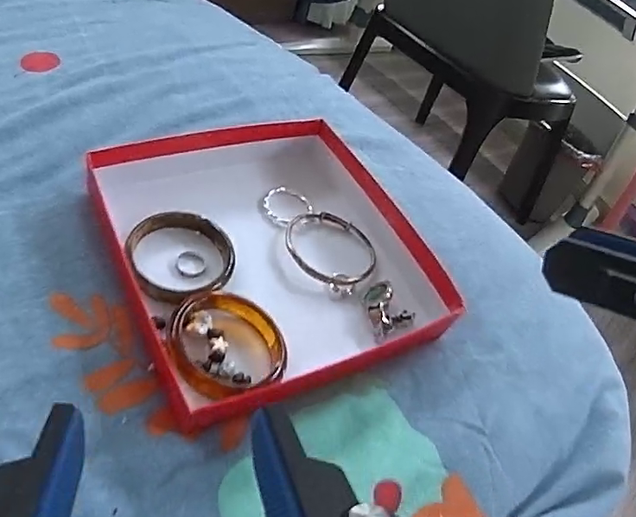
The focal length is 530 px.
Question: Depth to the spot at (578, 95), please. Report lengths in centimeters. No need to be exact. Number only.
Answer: 142

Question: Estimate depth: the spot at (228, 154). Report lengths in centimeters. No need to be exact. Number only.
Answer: 41

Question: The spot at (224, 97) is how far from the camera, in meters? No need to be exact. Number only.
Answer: 0.50

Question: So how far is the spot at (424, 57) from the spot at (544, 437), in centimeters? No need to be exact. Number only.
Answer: 92

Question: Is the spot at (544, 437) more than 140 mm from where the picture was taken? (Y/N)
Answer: Y

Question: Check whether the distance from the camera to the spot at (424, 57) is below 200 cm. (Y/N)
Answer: Y

